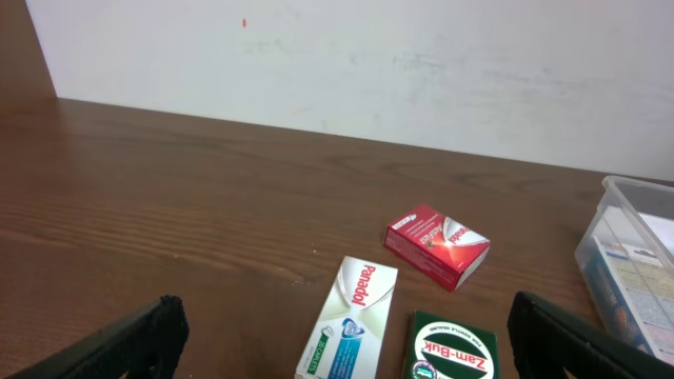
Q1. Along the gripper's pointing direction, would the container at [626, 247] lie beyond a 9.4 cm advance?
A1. yes

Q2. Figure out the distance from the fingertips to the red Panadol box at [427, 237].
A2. 26.7 cm

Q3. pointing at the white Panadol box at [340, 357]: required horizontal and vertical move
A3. 0.1 cm to the right; 13.1 cm down

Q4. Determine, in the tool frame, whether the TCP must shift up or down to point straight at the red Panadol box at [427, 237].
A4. down

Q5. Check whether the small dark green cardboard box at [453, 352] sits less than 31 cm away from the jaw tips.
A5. yes

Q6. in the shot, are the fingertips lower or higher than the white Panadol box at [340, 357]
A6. higher

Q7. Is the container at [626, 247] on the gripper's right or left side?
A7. right

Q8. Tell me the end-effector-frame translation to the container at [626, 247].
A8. 25.6 cm to the right; 10.6 cm down; 17.8 cm forward

